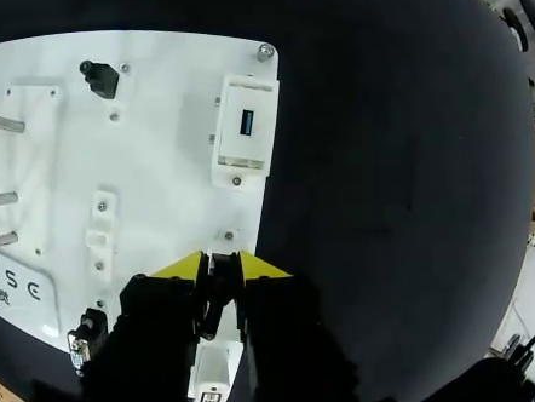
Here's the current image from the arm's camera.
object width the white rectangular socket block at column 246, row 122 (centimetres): 2.8
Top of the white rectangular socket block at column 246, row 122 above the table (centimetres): 2.7
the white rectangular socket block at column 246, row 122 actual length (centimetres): 6.0
